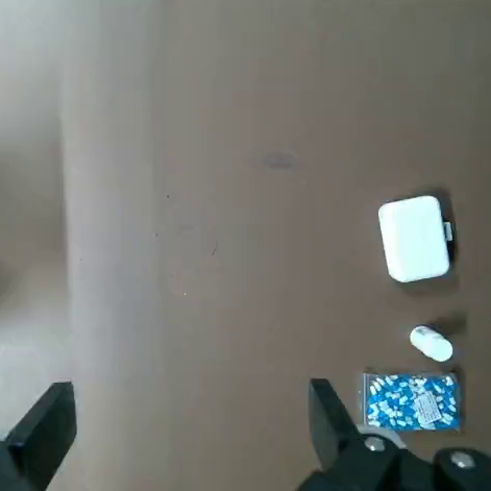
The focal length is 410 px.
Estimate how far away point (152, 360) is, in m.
0.586
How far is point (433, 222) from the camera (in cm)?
52.7
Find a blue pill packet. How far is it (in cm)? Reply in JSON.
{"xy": [418, 401], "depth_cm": 56.6}
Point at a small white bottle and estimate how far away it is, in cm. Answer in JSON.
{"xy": [430, 342], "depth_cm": 52.8}
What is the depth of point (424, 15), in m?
0.542
